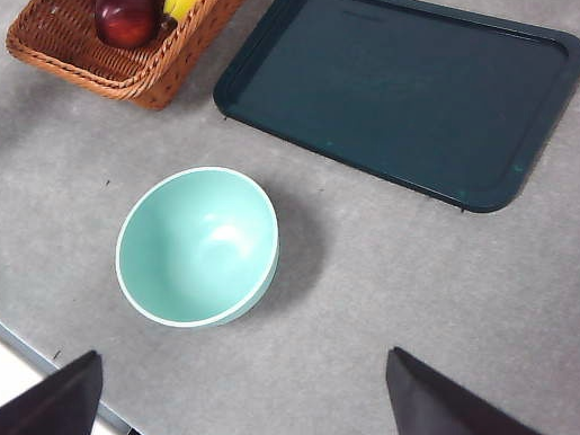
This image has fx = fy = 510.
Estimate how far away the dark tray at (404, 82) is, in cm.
43.8
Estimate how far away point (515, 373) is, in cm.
31.1
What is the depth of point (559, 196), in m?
0.34
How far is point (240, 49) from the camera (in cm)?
48.3
